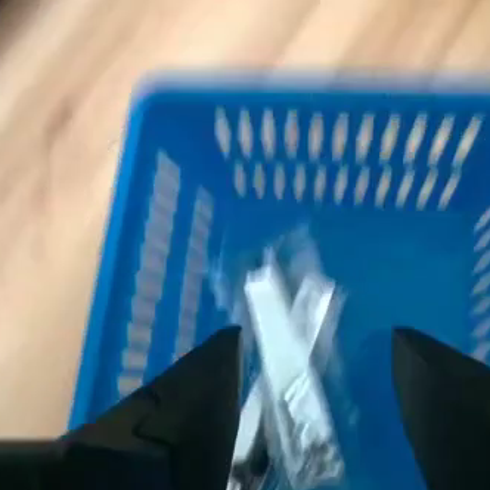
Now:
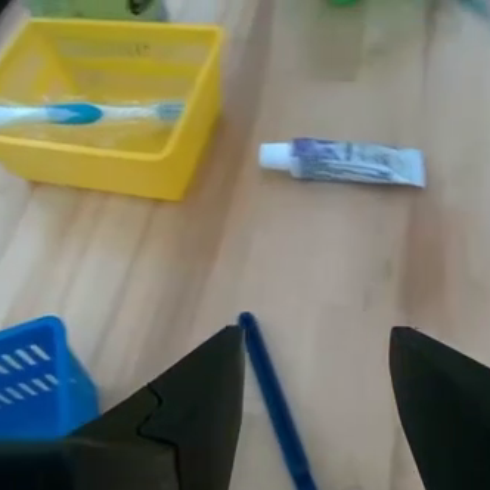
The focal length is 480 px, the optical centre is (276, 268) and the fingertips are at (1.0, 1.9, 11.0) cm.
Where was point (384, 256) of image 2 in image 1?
out of view
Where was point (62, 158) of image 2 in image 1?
out of view
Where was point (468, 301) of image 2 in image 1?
out of view
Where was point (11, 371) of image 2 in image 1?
[396, 148]
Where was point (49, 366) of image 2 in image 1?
[448, 169]
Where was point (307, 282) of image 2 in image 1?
out of view
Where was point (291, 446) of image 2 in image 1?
out of view
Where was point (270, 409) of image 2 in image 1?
out of view
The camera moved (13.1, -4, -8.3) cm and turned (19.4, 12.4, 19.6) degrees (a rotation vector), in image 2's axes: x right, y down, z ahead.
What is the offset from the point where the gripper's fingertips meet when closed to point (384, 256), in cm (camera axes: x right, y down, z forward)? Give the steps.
Same point in image 1: out of view, so can't triangulate
Depth ≈ 27.3 cm
Right of the camera = (x − centre x) × depth / focal length = (384 − 276) × 27.3 / 480 = 6.1 cm
Down from the camera = (y − centre y) × depth / focal length = (256 − 268) × 27.3 / 480 = -0.7 cm
From the fingertips = (right, down, depth) − fingertips = (6.1, -0.7, 27.3) − (1.0, 1.9, 11.0) = (5.1, -2.6, 16.3) cm
Between the fingers? no
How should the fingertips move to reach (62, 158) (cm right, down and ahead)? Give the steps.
Same point in image 1: out of view, so can't triangulate
Depth ≈ 28.6 cm
Right of the camera ≈ -12.9 cm
Down from the camera ≈ -6.6 cm
From the fingertips = (right, down, depth) − fingertips = (-12.9, -6.6, 28.6) − (1.0, 1.9, 11.0) = (-13.9, -8.5, 17.6) cm
Between the fingers? no
